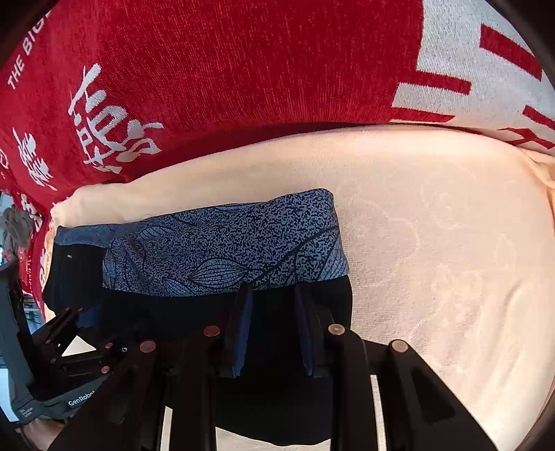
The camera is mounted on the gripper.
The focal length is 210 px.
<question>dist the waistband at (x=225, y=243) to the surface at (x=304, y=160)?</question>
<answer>8.9 centimetres</answer>
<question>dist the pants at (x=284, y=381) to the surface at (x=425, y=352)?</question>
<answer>10.0 centimetres</answer>
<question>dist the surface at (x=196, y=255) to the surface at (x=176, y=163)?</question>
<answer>11.9 centimetres</answer>
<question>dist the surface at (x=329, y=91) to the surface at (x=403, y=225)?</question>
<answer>10.3 centimetres</answer>
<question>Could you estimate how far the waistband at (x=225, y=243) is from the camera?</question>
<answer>14.1 centimetres</answer>
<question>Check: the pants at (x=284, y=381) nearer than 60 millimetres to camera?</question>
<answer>No</answer>
